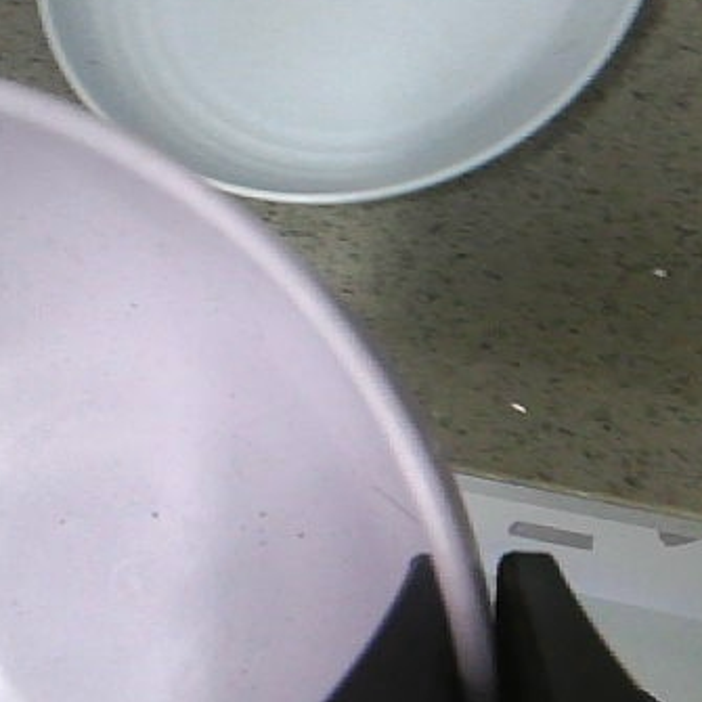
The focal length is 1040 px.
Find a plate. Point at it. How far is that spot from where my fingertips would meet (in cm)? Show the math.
Where the fingertips would meet: at (488, 630), depth ≈ 12.0 cm
Plate: at (340, 26), depth ≈ 38.1 cm
Ahead = object depth - fingertip depth = 38.1 - 12.0 = 26.1 cm
Right of the fingertips ≈ -5.4 cm
Down from the fingertips ≈ -15.6 cm
Straight-line distance = sqrt(ahead^2 + right^2 + down^2) = sqrt(26.1^2 + (-5.4)^2 + (-15.6)^2) = 30.9 cm
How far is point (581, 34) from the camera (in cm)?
35.8
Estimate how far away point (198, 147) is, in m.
0.366
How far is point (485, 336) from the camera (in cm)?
34.7
